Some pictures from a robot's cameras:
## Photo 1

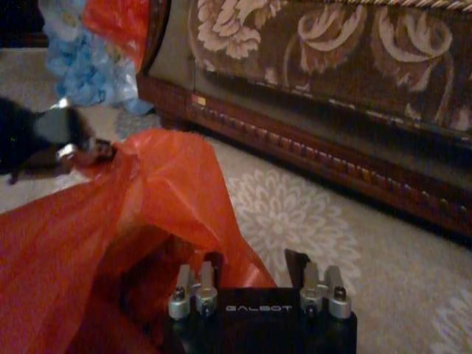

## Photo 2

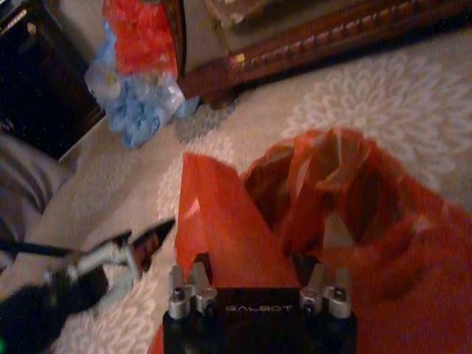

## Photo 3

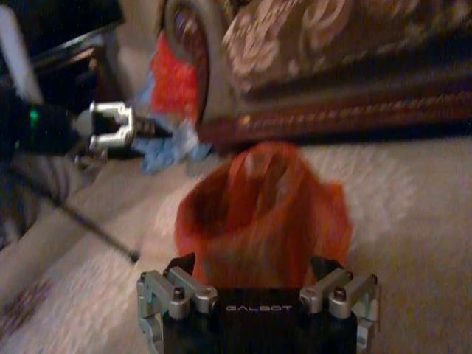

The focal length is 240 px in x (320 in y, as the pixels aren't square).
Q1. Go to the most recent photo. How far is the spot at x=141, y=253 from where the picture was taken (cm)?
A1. 85.2

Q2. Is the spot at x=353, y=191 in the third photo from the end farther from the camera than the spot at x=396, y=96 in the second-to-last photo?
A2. yes

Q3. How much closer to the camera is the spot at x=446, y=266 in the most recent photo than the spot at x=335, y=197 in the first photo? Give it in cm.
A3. 31.2

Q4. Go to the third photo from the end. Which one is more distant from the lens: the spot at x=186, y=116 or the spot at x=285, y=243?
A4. spot at x=186, y=116

